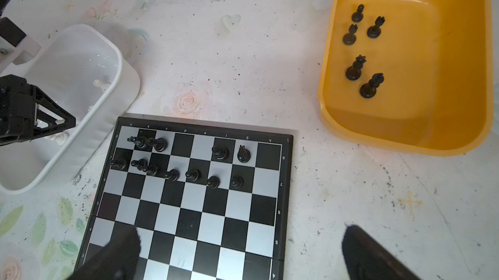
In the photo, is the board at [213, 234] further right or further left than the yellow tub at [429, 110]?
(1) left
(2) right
(1) left
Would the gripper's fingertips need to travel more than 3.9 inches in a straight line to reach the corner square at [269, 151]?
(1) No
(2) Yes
(2) Yes
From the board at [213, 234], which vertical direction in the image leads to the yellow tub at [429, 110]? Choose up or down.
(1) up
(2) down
(1) up
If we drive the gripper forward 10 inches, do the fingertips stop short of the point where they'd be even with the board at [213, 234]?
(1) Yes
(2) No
(2) No
